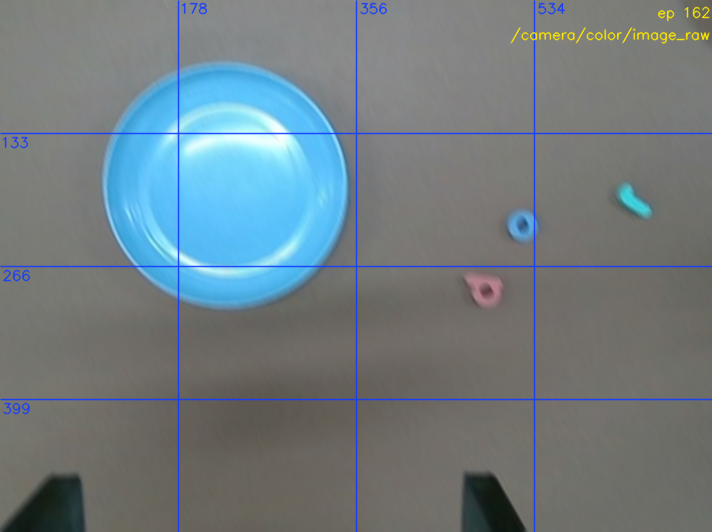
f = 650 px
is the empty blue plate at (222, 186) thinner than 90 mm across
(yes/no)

No

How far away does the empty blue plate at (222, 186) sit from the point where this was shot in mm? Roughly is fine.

541

